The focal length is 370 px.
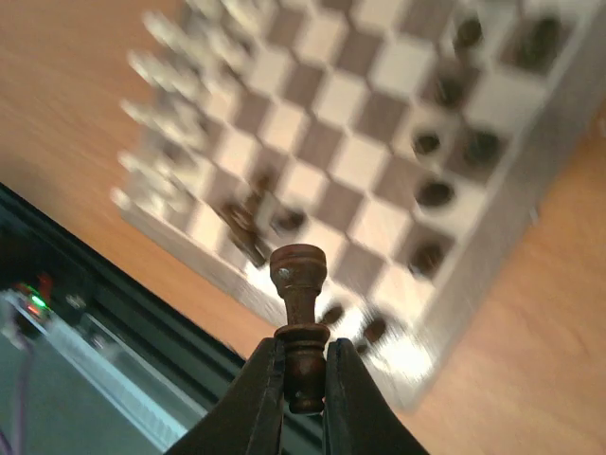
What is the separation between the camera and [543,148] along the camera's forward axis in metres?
0.193

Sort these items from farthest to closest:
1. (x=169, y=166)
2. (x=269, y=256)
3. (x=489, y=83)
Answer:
(x=169, y=166) > (x=269, y=256) > (x=489, y=83)

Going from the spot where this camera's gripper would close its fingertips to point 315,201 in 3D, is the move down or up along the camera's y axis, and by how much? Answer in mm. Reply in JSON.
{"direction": "up", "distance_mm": 49}

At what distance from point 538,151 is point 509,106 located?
2.8 centimetres

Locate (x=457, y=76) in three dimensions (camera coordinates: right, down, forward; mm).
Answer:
(88, -85, 208)

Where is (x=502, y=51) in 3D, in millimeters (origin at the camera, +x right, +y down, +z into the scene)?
(108, -94, 198)

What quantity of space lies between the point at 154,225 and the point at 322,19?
0.205 metres

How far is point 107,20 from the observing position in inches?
14.10

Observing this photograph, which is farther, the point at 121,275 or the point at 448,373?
the point at 121,275

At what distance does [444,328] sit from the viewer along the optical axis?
8.64 inches

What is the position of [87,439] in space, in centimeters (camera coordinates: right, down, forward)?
(-23.9, 23.7, 40.7)

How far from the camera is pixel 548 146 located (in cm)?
19.2

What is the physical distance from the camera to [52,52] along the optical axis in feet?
1.300

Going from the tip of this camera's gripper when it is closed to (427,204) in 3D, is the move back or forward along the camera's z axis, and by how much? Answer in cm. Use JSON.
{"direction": "forward", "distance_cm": 12.4}

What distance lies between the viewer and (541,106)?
193mm

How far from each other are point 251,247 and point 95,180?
221mm

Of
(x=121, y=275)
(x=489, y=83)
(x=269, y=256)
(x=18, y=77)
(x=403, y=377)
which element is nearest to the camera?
(x=489, y=83)

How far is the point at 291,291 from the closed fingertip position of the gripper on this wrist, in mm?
16

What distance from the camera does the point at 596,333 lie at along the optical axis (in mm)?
208

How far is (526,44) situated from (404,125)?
73 millimetres

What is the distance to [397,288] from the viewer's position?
0.230 meters

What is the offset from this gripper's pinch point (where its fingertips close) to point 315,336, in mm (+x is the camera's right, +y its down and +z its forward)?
(2, -5, -3)

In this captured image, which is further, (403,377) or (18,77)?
(18,77)

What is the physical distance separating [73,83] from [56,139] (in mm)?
64

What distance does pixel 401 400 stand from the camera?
0.762 feet
